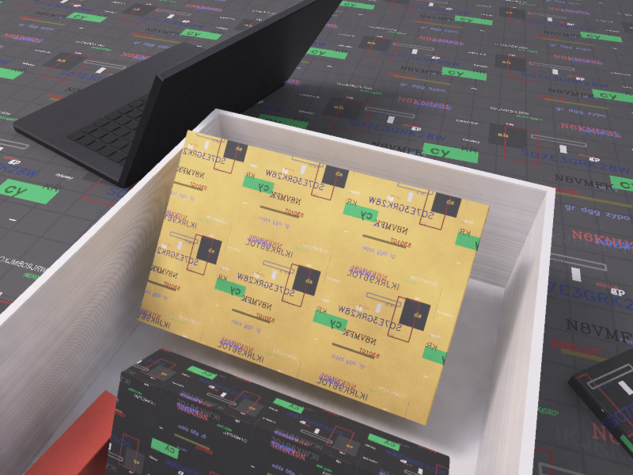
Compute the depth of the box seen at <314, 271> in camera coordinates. approximately 35.8 centimeters
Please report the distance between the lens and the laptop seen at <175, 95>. approximately 45.9 centimeters
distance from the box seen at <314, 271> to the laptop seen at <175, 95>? approximately 22.1 centimeters
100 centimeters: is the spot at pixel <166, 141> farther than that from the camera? no
